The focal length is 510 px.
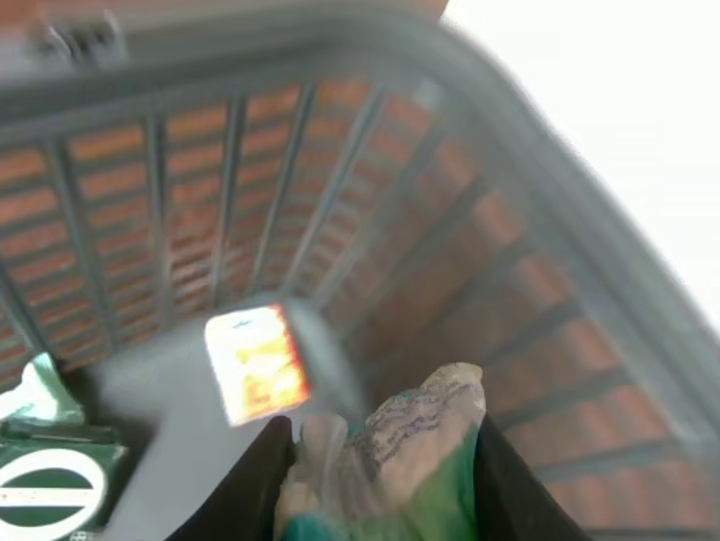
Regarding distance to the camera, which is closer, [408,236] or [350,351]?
[408,236]

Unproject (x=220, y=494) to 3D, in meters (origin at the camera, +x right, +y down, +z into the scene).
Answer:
(-0.019, 0.030, 0.068)

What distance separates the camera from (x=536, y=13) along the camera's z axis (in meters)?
0.496

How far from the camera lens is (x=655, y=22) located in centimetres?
42.2

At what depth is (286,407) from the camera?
37.2cm

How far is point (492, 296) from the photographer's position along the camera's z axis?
263 mm

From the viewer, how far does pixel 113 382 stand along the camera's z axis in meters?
0.343

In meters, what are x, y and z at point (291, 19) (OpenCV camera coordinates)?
(-0.027, -0.100, 0.201)

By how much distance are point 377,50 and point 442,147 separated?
0.182 feet

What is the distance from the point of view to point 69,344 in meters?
0.297

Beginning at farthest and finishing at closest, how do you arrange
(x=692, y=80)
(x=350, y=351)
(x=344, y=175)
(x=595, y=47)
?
(x=595, y=47) → (x=692, y=80) → (x=350, y=351) → (x=344, y=175)

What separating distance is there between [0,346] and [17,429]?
4.5 centimetres

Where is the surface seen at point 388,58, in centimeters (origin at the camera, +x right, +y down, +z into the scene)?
(1.3, -9.7, 23.1)

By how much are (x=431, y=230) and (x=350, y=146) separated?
64mm

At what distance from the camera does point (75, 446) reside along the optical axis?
27.1 cm

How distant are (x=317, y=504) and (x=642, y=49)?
49.7 centimetres

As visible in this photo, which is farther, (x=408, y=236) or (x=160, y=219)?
(x=408, y=236)

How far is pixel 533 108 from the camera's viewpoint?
22.4 centimetres

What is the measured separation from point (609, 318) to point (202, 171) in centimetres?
19.5

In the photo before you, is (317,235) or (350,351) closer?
(317,235)

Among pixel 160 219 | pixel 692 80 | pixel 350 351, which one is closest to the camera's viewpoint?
pixel 160 219

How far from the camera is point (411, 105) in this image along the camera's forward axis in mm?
246

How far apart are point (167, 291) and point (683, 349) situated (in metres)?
0.274
